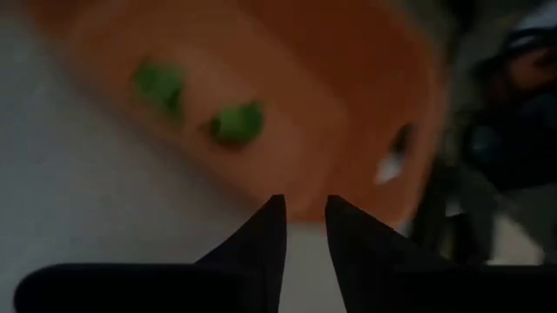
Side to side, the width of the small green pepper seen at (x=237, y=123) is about 1.3 inches.
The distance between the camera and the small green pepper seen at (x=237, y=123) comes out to 6.9 inches.
